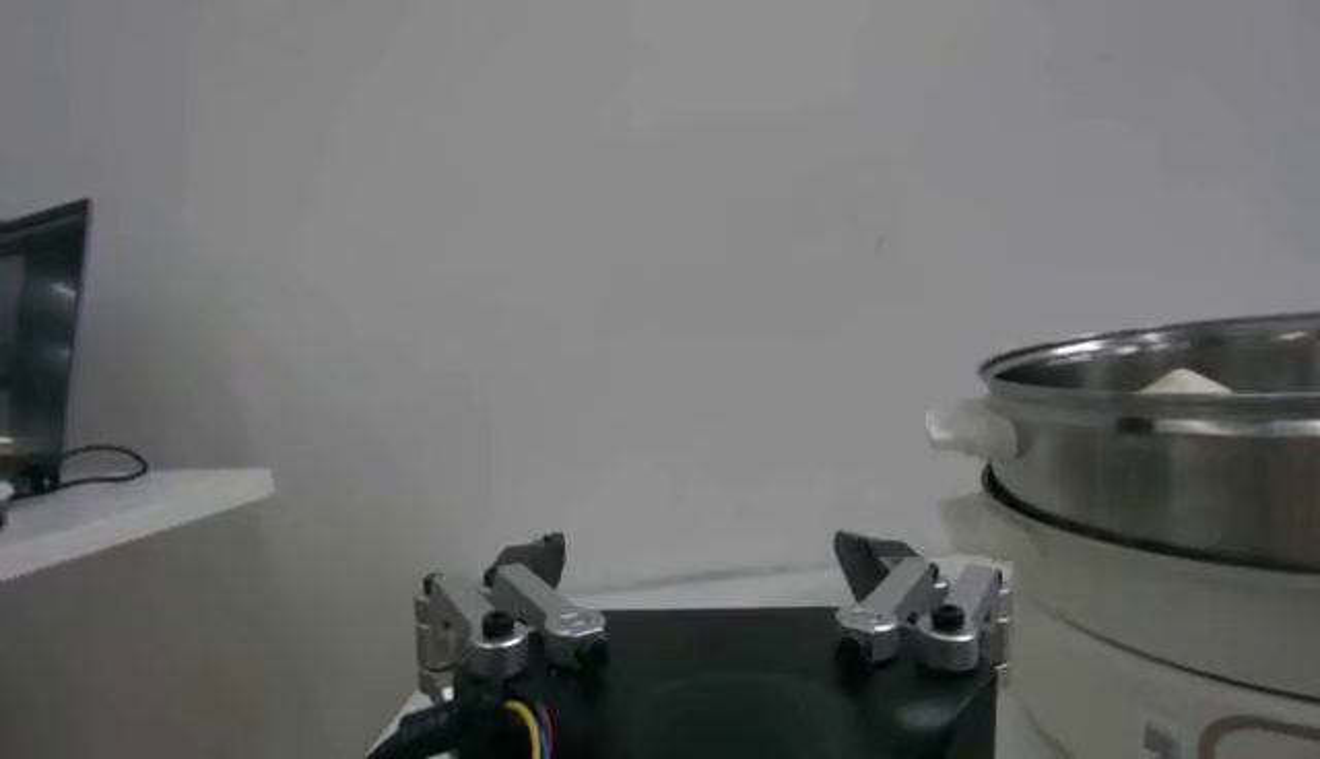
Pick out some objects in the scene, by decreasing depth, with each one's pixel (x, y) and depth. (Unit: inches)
- black monitor: [42, 254], 23.8 in
- white shelf: [40, 533], 14.7 in
- metal steamer pot: [1067, 436], 12.6 in
- white electric cooker: [1147, 496], 11.4 in

